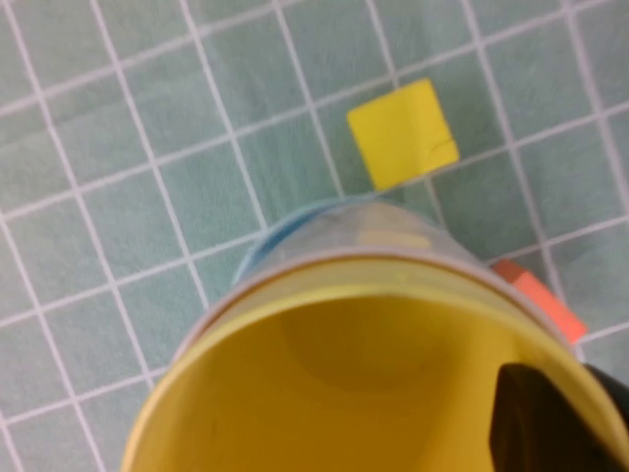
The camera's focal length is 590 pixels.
depth at point (231, 59) (cm) = 29.0
depth at point (165, 131) (cm) = 29.6
depth at point (516, 85) (cm) = 28.3
depth at point (491, 127) (cm) = 28.6
depth at point (84, 444) (cm) = 32.1
depth at point (140, 133) (cm) = 29.8
